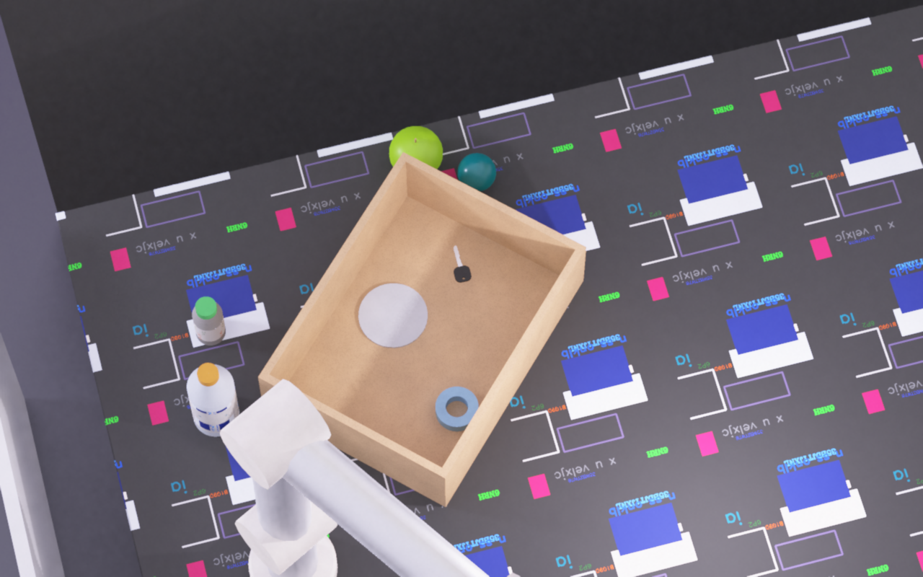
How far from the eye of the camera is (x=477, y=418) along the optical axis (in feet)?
14.18

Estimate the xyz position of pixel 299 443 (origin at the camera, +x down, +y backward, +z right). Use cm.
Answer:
(18.9, -381.7, -19.8)

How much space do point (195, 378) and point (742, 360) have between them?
0.79 m

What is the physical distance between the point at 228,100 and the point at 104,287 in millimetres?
628

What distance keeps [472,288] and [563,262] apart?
142 mm

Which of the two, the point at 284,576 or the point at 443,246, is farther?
the point at 443,246

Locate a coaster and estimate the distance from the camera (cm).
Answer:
(393, 315), 450.7 cm

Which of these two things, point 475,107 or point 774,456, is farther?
point 475,107

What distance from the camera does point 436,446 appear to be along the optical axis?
14.540ft

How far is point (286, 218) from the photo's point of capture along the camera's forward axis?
4576 millimetres

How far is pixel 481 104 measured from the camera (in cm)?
532.3

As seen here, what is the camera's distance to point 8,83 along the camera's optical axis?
543.1 cm

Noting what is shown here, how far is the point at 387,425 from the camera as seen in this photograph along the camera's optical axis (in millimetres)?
4445

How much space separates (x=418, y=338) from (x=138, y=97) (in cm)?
75.7

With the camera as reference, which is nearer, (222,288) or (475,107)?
(222,288)

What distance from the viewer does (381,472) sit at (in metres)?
4.42

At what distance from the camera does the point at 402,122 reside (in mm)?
5307

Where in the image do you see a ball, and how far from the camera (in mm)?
[477,171], 4545 mm

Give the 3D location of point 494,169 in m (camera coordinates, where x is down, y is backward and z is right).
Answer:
(-0.173, -4.561, 0.048)
